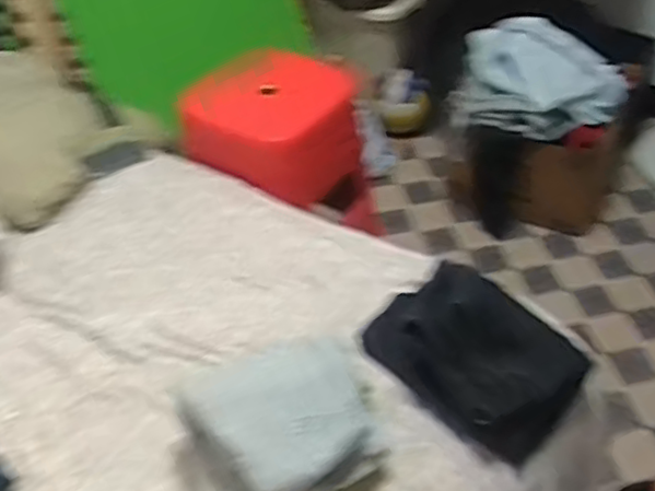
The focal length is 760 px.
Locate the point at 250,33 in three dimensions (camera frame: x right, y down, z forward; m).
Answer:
(-0.186, -0.520, 1.862)

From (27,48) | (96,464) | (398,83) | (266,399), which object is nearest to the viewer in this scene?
(266,399)

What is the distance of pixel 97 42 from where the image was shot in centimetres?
174.4

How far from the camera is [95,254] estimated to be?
1.340 metres

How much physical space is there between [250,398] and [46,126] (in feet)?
2.494

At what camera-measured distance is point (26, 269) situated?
1.312 m

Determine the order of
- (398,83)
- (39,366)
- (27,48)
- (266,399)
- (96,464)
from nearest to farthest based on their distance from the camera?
(266,399) → (96,464) → (39,366) → (27,48) → (398,83)

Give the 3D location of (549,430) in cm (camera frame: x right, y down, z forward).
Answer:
(32.8, 27.3, 110.8)

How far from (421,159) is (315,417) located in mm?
1276

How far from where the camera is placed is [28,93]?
145.5cm

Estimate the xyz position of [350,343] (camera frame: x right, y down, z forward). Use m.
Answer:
(0.035, 0.146, 1.133)

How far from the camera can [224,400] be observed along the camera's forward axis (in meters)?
0.926

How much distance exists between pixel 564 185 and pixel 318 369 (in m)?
1.032

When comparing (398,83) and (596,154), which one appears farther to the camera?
(398,83)

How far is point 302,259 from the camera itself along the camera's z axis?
50.37 inches

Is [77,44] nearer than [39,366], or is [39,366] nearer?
[39,366]

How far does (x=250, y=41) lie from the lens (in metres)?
1.869

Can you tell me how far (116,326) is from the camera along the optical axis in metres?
1.243

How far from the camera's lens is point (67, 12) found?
5.543 ft

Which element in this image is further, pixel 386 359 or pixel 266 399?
pixel 386 359

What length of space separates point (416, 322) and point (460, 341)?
71 millimetres

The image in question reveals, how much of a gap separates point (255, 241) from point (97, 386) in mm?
351

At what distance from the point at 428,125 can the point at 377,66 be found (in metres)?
0.232
